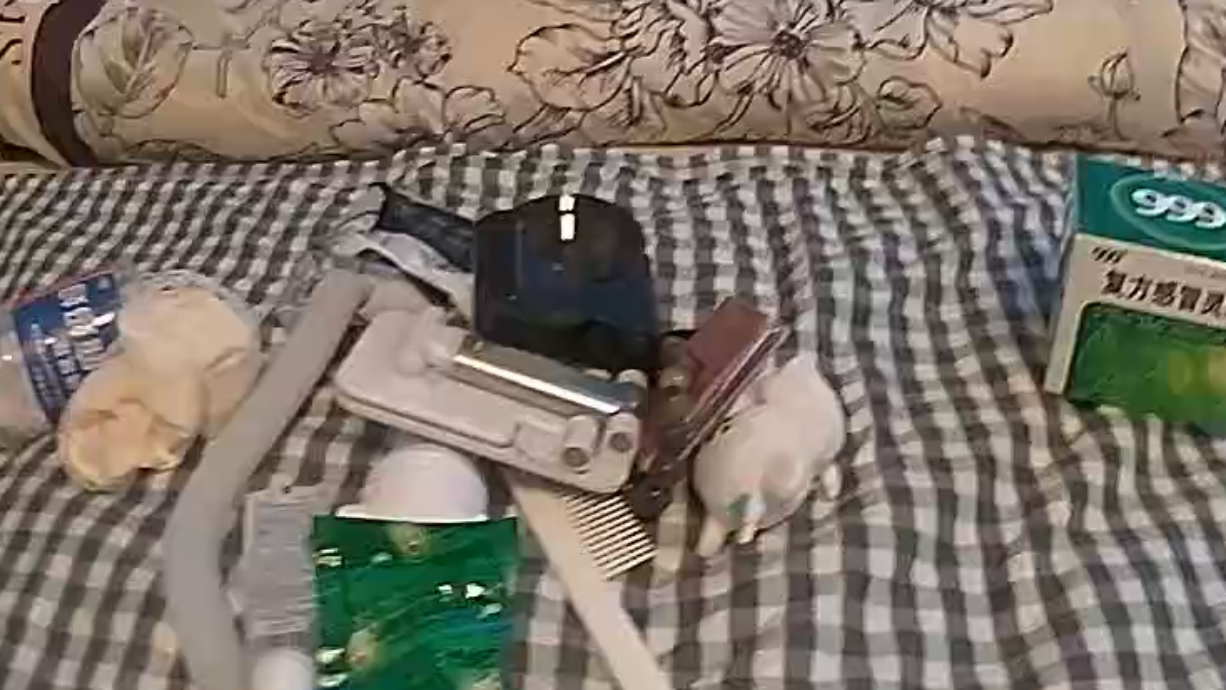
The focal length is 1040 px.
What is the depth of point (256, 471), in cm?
38.0
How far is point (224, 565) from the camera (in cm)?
34.4
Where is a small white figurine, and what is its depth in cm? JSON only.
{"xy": [775, 448], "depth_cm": 33.9}
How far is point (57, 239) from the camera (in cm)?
52.1
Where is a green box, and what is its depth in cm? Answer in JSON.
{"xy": [1175, 274], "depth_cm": 35.0}
